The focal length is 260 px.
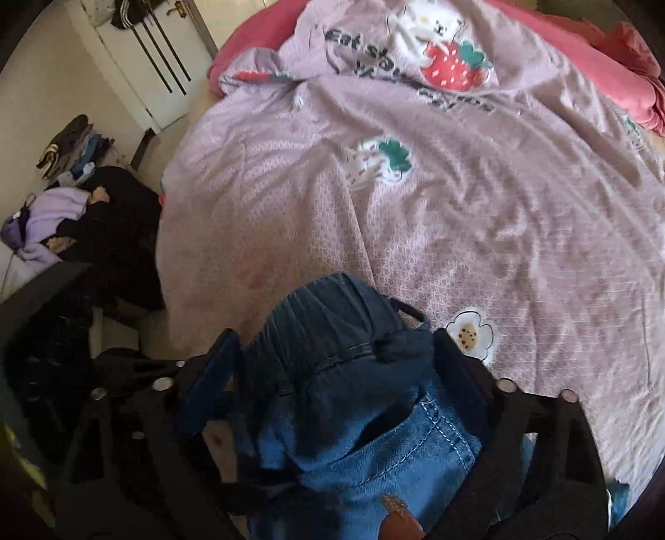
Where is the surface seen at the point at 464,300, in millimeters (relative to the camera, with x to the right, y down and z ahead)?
(74, 20, 129)

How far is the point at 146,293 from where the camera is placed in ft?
2.316

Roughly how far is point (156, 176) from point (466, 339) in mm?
1924

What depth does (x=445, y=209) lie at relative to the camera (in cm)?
16.0

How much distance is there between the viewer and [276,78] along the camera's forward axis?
0.238 metres

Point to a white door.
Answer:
[153,62]

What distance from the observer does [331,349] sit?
7.5 cm

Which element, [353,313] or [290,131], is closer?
[353,313]

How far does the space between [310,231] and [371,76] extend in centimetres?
21.2

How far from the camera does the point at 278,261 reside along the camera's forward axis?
0.158 meters

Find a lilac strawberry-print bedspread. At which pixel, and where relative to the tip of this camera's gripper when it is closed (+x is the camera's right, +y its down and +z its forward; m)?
(457, 187), offset (0.091, -0.094, 0.036)

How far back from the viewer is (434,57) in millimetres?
196

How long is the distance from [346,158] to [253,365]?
166 mm

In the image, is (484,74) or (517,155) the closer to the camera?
(517,155)

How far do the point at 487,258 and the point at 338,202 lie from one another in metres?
0.102

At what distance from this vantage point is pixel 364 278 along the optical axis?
0.136 metres

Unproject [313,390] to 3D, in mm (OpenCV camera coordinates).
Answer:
(-6, 38, 71)

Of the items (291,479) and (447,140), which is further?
(447,140)

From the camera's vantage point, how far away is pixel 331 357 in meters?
0.073
